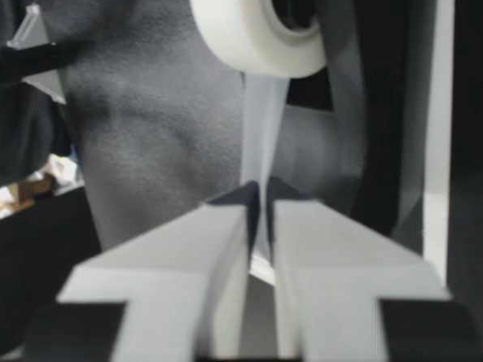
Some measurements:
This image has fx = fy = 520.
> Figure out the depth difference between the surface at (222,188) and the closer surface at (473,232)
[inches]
approx. 4.3 inches
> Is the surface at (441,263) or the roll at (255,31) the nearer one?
the roll at (255,31)
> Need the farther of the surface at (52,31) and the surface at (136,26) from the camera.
the surface at (52,31)
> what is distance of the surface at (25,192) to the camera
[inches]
approx. 89.4 inches
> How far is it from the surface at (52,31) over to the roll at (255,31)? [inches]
approx. 11.3 inches
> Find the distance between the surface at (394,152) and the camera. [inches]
approx. 6.4 inches
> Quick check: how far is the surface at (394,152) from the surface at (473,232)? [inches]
approx. 1.7 inches
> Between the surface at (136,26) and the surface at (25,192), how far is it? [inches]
approx. 85.6 inches
